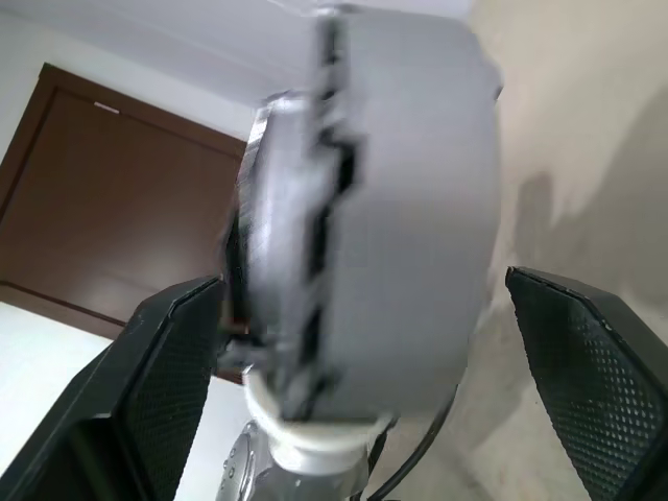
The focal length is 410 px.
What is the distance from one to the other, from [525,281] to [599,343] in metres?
0.024

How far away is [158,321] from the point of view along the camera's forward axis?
0.234 ft

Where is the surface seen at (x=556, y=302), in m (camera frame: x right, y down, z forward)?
(0.045, 0.010, 0.082)

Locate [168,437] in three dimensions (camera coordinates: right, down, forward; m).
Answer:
(-0.027, 0.032, 0.069)

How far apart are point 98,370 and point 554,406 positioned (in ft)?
0.276

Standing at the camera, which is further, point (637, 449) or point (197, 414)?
point (197, 414)

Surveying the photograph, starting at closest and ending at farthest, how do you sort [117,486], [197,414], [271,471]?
[117,486] → [197,414] → [271,471]

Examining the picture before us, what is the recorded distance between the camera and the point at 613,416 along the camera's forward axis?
65 millimetres

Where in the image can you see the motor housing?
(416, 210)

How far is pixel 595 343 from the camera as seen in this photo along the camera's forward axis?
0.070m

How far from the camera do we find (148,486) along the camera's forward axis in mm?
63

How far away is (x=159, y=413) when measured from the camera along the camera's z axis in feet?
0.215

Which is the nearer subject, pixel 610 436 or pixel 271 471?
pixel 610 436

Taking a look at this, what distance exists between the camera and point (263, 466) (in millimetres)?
193

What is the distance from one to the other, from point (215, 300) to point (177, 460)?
32 millimetres

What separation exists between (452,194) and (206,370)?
0.062 m

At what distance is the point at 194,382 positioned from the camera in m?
0.081

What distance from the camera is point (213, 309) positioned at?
8.9 centimetres
